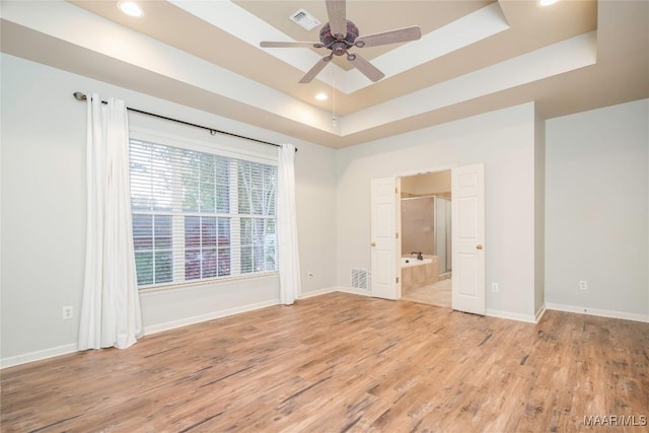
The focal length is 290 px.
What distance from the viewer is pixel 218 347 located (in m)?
3.09

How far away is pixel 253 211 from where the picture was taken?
4.59m

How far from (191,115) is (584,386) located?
4.92 meters

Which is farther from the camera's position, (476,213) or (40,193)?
(476,213)

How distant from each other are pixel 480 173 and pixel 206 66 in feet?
12.5

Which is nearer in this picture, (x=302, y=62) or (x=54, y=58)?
(x=54, y=58)

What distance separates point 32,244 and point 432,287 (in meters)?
6.08

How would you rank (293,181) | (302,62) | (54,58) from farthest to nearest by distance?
(293,181)
(302,62)
(54,58)

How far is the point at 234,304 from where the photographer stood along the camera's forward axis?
4.30 metres

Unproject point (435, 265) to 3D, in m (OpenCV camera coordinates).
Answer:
(2.53, 1.11, 6.72)

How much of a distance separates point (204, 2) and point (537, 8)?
2.98 meters

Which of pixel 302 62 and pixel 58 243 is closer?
pixel 58 243

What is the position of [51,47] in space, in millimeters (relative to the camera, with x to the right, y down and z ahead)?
(-2427, -1504, 2619)

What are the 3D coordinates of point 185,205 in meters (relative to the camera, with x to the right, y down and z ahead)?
(-1.81, -0.14, 3.83)

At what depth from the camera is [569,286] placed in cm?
423

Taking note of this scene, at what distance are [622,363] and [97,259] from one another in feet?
16.6

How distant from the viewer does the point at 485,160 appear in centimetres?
420

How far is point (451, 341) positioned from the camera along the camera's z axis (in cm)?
319

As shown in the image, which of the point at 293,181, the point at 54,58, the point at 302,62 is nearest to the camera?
the point at 54,58

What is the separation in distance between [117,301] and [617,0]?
5.07m

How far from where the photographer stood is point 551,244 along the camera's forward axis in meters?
4.37

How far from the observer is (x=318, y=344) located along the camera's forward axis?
10.3 ft

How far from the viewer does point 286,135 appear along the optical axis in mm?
5109
